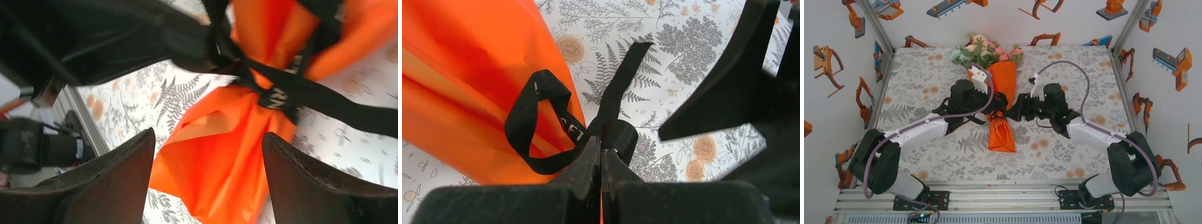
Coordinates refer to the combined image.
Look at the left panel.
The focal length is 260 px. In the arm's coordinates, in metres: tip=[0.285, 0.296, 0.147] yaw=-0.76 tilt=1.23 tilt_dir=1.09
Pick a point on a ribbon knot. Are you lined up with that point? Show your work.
Ribbon knot: pixel (275, 94)
Where the gripper would land if lowered vertically: (296, 152)
Error right in the image ~ 0.010 m (as if seen from straight overhead; perspective puts the point's pixel left of the landing spot)
Error up in the image ~ 0.040 m
Image right, in the arm's axes = (cos(yaw), sin(yaw)) = (cos(-0.76), sin(-0.76)) = (0.725, -0.689)
Image up, in the arm's axes = (-sin(yaw), cos(yaw)) = (0.689, 0.725)
Move = error right * image right + error up * image up = 0.010 * (0.725, -0.689) + 0.040 * (0.689, 0.725) = (0.035, 0.022) m
Target = tip + move = (0.285, 0.296) + (0.035, 0.022) = (0.320, 0.318) m
Length of the move = sqrt(0.035**2 + 0.022**2) = 0.041 m
Lined up (within 0.02 m)? 0.041 >= 0.02, so no
